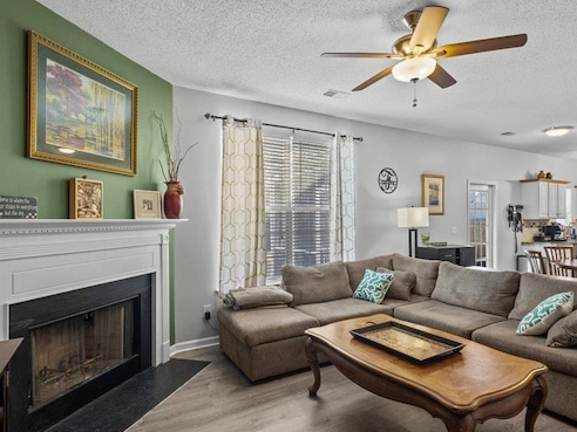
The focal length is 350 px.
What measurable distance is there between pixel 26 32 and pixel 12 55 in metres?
0.20

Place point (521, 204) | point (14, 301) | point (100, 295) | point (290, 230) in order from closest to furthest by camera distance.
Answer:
1. point (14, 301)
2. point (100, 295)
3. point (290, 230)
4. point (521, 204)

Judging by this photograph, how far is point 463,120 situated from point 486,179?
6.96ft

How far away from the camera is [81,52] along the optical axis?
278 cm

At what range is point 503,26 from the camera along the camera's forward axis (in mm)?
2440

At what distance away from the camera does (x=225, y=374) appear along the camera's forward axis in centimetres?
321

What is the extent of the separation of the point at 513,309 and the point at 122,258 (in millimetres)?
3520

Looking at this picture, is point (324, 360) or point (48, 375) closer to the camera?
point (48, 375)

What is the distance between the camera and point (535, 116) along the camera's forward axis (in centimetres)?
459

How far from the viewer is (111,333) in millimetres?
3127

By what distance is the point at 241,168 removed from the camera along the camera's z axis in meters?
4.08

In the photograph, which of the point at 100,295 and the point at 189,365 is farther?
the point at 189,365

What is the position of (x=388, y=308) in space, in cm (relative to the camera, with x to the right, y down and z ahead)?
(107, 98, 368)

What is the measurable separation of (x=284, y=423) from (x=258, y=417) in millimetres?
201

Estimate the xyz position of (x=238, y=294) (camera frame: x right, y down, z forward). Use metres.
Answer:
(-0.49, 0.78, 3.57)

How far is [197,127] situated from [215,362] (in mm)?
2454

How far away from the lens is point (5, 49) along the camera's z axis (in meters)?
2.29

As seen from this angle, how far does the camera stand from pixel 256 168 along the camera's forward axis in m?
4.14

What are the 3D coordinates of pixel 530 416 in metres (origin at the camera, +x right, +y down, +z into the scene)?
(1.42, 1.18, 1.98)

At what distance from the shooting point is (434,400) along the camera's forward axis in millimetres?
1691

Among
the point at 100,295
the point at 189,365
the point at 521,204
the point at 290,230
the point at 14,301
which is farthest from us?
the point at 521,204

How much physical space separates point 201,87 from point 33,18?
5.24 ft

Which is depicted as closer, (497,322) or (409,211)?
(497,322)
